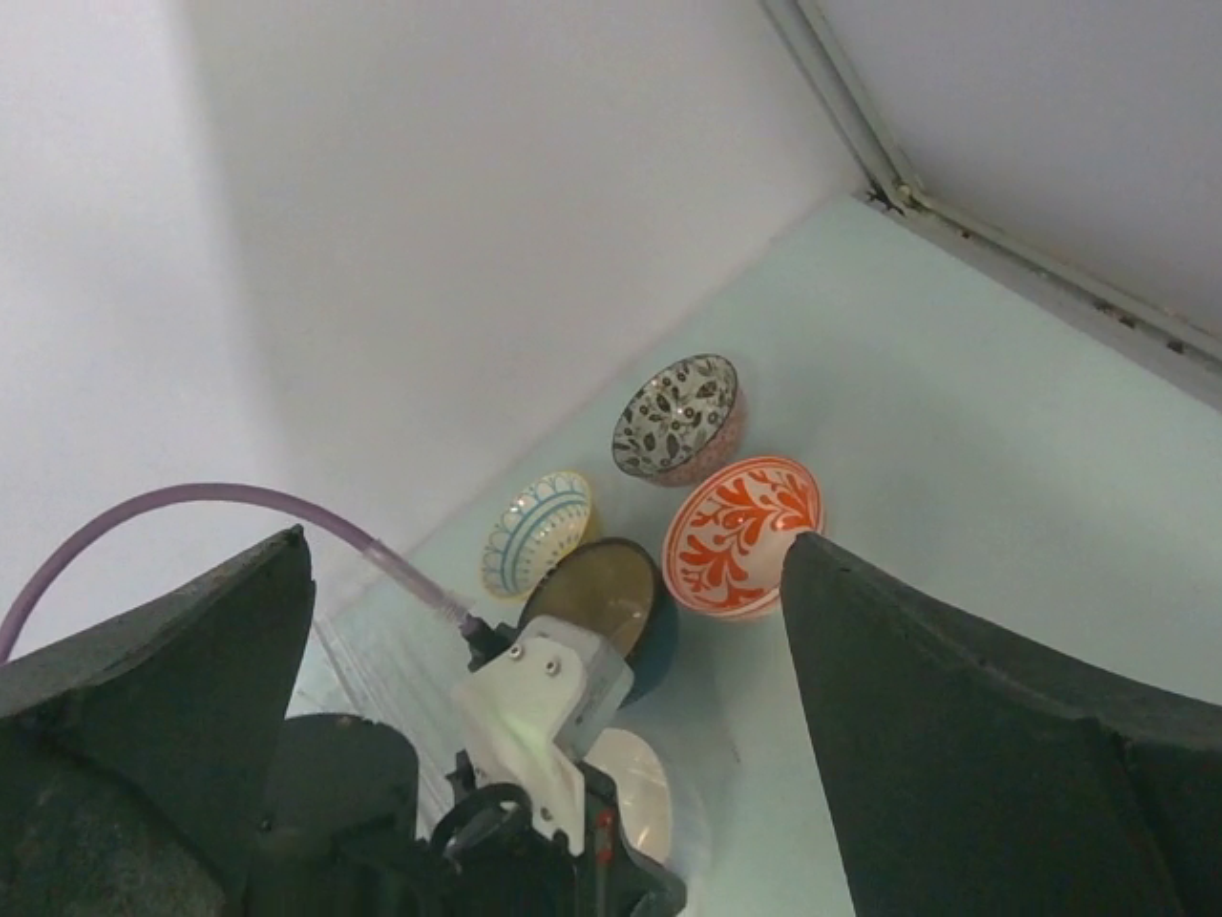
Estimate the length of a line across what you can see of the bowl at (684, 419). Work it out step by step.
Real span ≈ 11.4 cm
Edges: (620, 469), (739, 384)
Span in the image = sqrt((739 - 620)^2 + (469 - 384)^2) = 146 px
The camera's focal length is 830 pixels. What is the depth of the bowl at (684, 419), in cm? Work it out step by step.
Distance = focal length * real span / span in the image = 830 * 11.4 / 146 = 64.8 cm
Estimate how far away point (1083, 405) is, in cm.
47.3
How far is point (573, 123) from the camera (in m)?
0.701
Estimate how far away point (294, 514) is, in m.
0.830
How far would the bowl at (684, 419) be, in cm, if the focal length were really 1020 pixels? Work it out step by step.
Distance = focal length * real span / span in the image = 1020 * 11.4 / 146 = 79.6 cm
